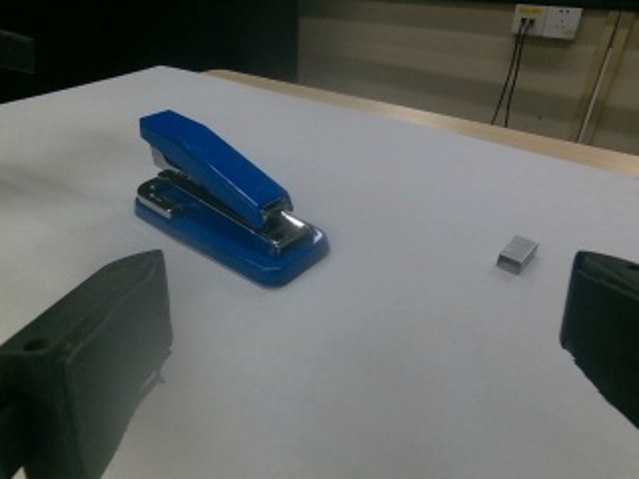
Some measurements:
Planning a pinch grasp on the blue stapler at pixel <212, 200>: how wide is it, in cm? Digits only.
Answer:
5.6
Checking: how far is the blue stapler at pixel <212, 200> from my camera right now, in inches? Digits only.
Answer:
9.9
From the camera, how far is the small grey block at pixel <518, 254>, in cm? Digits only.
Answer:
23.1
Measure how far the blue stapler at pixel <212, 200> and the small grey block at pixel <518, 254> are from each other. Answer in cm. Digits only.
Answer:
17.2
